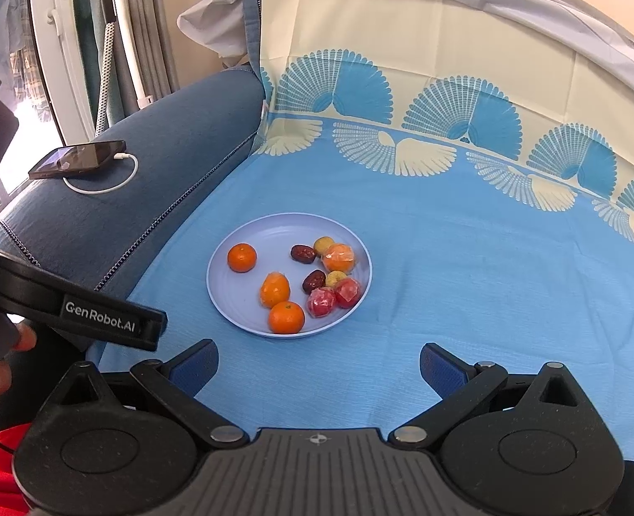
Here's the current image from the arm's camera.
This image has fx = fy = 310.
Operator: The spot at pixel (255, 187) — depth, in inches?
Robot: 21.1 inches
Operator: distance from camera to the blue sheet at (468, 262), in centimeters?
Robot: 40.0 centimeters
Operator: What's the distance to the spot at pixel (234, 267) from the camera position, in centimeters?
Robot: 38.6 centimeters
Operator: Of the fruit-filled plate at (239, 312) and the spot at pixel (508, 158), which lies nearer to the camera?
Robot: the fruit-filled plate at (239, 312)
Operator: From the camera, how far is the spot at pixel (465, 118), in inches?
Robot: 22.6 inches
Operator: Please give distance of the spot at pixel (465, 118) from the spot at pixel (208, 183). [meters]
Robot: 0.544 meters
